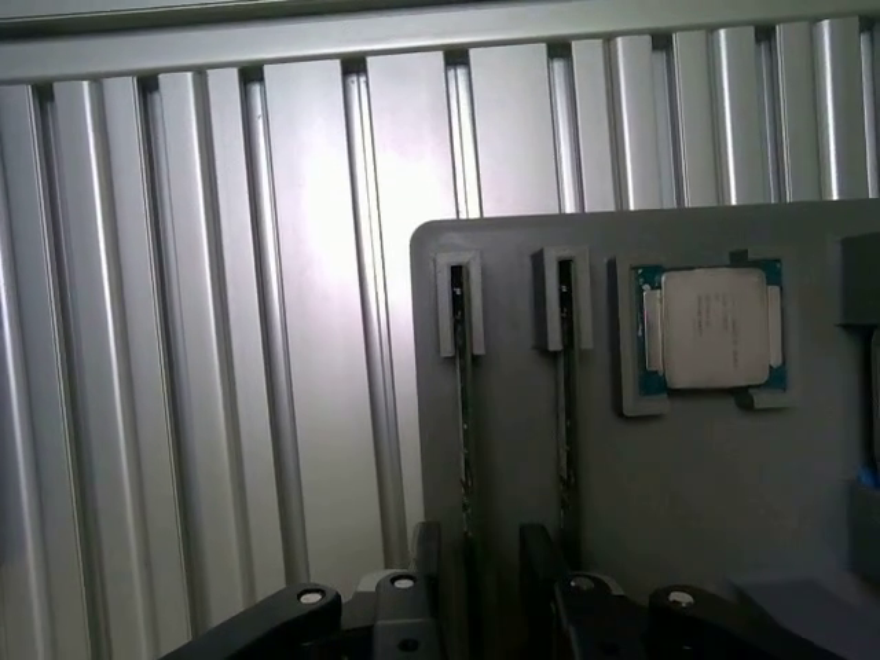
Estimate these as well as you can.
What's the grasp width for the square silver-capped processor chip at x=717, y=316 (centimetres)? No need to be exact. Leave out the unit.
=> 4
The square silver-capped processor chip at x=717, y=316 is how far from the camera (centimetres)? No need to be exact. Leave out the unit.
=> 19
